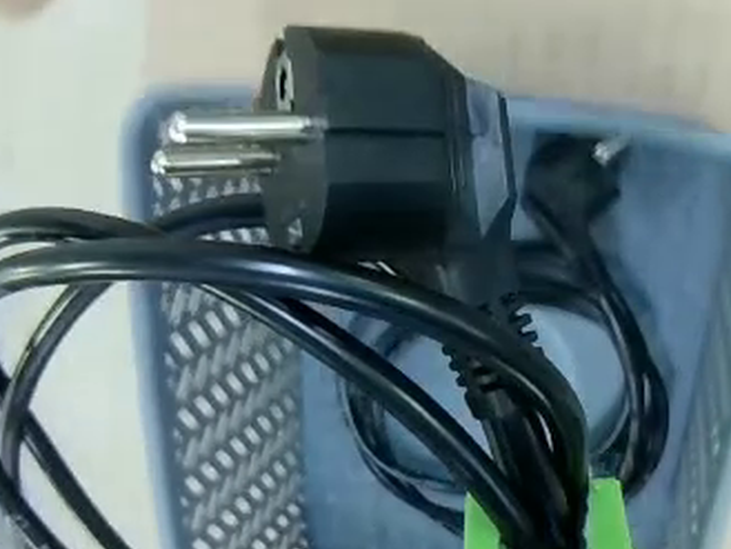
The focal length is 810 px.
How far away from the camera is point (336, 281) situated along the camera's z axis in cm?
12.2

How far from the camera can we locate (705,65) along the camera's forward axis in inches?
12.25

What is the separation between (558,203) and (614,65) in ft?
0.21

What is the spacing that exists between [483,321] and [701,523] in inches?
7.49

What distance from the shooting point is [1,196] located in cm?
177.6

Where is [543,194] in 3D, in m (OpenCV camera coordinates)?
(0.075, -0.035, 0.335)

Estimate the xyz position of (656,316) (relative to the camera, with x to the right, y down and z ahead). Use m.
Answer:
(0.131, 0.018, 0.348)

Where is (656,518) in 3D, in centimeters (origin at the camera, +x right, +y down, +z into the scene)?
(14.7, 12.3, 37.7)

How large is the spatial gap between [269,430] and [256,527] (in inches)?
2.11

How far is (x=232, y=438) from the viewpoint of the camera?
1.221 ft

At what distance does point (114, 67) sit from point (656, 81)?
56.22 inches

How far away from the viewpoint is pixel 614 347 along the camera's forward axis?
35.7 cm

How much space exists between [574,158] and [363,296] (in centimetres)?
23.3

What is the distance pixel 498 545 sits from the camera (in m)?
0.13

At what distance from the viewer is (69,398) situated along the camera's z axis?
185.2cm

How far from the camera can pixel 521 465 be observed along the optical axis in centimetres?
13.5

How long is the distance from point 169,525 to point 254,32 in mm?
236

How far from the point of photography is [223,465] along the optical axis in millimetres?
368
